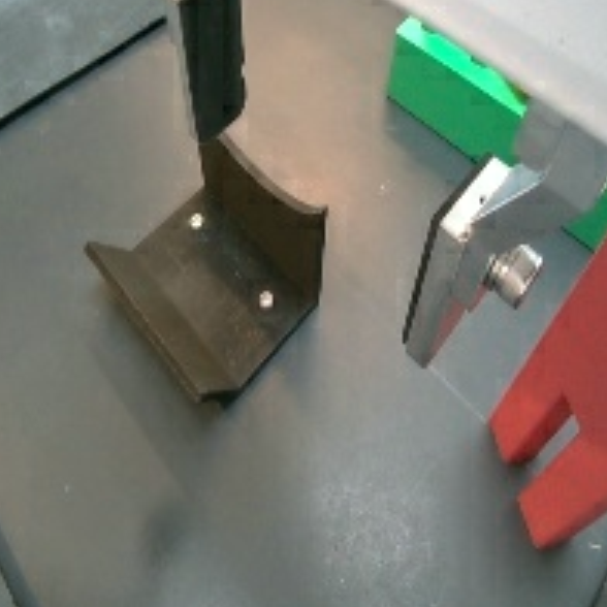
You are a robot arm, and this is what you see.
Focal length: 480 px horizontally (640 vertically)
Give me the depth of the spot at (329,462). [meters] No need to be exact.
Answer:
Depth: 0.29 meters.
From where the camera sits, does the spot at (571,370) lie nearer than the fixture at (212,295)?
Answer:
yes
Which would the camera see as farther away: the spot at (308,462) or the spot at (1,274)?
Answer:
The spot at (1,274), it's more distant.
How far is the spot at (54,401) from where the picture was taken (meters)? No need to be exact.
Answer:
0.30 meters, roughly.
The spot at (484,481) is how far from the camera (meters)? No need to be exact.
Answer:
0.29 meters, roughly.
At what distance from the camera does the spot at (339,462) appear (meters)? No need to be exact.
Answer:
Somewhere near 0.30 meters.
